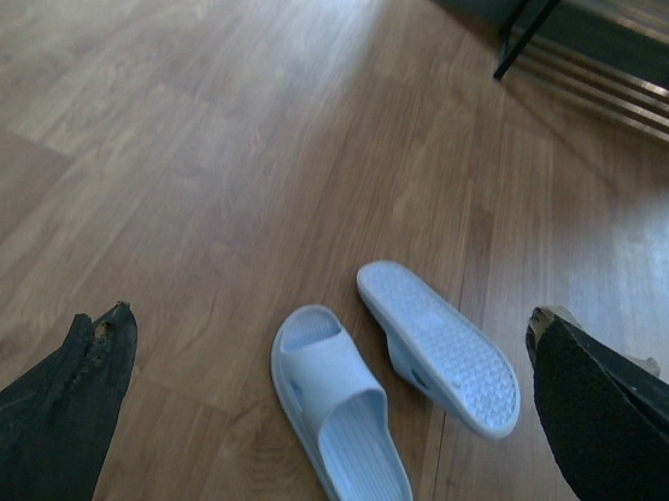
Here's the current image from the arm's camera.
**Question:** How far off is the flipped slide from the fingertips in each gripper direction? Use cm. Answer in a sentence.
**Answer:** To touch the flipped slide, the robot must shift its gripper 15.4 cm right, 29.9 cm down and 29.0 cm forward.

